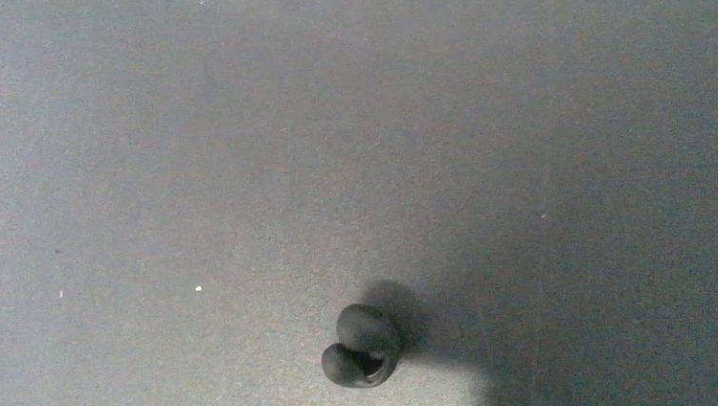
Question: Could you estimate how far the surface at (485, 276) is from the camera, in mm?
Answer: approx. 123mm

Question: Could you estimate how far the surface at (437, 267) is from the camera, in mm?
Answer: approx. 129mm

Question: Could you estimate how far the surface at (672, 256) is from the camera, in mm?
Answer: approx. 105mm

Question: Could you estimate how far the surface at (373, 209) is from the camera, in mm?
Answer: approx. 141mm

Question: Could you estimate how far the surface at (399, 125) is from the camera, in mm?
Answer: approx. 142mm

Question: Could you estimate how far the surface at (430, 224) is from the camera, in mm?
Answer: approx. 132mm

